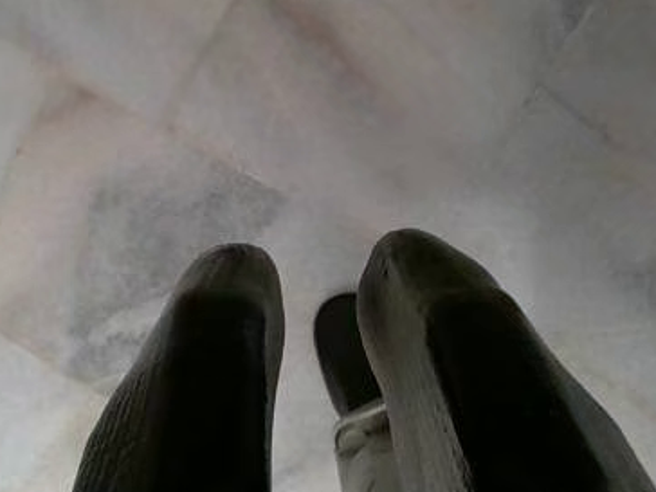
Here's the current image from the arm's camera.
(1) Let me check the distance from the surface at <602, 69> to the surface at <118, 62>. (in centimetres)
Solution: 43.3 cm
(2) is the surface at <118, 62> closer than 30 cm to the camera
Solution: Nope
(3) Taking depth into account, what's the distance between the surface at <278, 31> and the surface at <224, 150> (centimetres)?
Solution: 11.9 cm
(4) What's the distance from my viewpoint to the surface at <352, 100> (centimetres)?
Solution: 65.1 cm
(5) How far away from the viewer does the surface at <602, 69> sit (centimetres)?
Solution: 64.4 cm
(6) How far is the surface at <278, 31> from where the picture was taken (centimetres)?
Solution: 65.4 cm
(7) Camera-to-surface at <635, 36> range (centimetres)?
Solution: 64.4 cm
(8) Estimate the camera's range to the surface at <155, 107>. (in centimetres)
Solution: 65.8 cm
